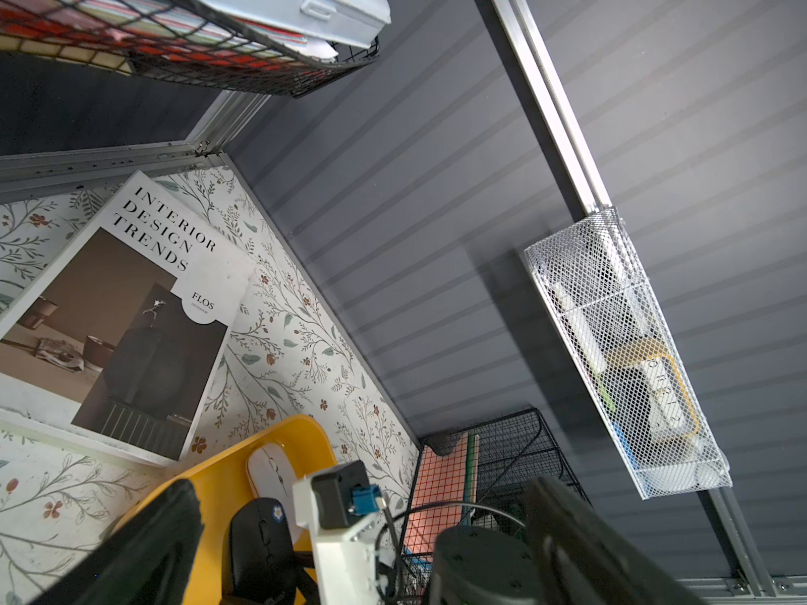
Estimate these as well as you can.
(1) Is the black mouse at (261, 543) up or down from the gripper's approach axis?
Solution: Down
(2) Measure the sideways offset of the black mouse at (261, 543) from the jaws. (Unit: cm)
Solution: 8.0cm left
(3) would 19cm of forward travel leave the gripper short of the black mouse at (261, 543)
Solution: No
